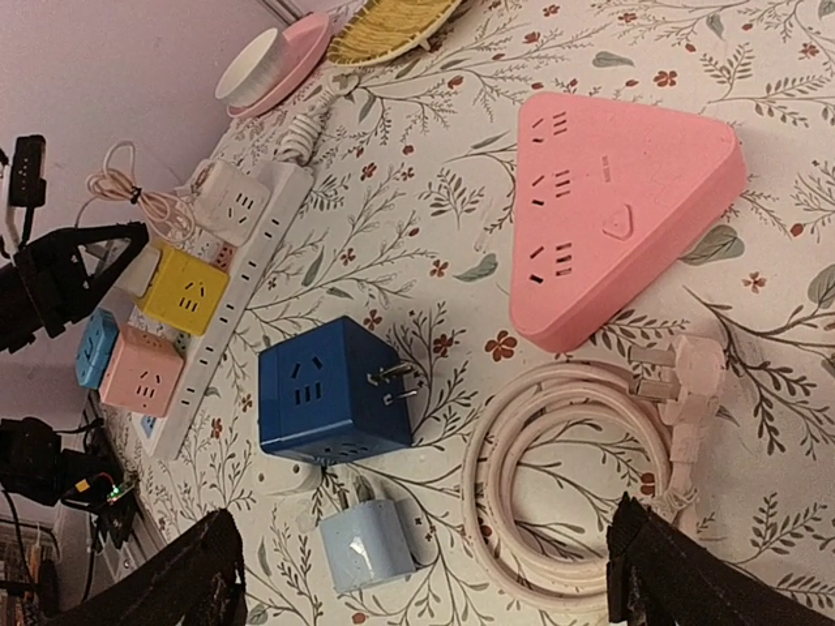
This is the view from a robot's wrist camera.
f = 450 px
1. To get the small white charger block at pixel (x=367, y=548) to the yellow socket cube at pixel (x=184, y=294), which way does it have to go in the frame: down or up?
up
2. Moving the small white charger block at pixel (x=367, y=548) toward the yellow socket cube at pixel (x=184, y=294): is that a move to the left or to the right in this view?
left
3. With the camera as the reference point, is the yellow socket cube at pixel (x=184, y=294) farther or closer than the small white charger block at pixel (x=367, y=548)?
farther
